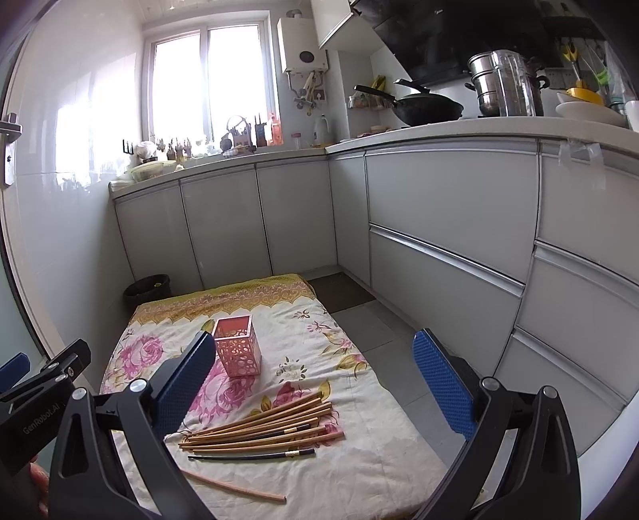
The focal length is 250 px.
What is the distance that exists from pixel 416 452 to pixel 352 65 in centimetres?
200.1

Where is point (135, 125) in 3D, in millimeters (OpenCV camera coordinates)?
(-1317, -1026, 1229)

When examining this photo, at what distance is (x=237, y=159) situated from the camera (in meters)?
1.122

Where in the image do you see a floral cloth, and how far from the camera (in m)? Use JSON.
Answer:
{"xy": [304, 332], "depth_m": 0.562}

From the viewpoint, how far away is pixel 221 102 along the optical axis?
1.512 metres

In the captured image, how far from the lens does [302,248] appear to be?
1409 mm

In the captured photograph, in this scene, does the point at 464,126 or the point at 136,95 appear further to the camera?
the point at 136,95

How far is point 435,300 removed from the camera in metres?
0.746

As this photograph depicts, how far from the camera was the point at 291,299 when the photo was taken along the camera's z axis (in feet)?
2.316

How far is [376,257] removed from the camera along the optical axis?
1.060 metres

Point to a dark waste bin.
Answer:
(147, 288)

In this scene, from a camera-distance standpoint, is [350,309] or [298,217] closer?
[350,309]

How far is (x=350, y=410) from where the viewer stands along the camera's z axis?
1.128ft

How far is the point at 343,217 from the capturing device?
4.229ft

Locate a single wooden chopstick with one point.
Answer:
[235,488]

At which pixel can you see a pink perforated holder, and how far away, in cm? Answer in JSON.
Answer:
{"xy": [238, 346], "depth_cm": 41.5}

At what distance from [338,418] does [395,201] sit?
0.738 meters

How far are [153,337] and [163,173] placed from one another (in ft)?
3.669

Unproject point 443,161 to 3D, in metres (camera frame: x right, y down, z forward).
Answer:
(0.357, -0.287, 0.572)

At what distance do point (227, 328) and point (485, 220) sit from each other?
0.647m
